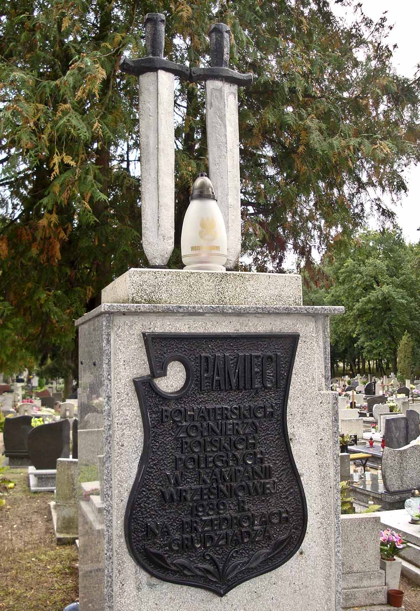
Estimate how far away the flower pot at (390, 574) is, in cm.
487.9
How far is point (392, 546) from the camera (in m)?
5.16
